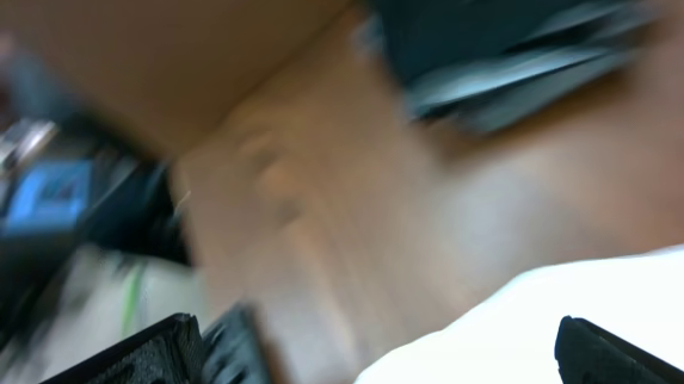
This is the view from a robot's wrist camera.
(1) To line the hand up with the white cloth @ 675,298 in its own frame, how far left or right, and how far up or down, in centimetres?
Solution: Right 23.0 centimetres / down 12.8 centimetres.
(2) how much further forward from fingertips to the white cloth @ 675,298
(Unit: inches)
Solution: 6.6 inches.
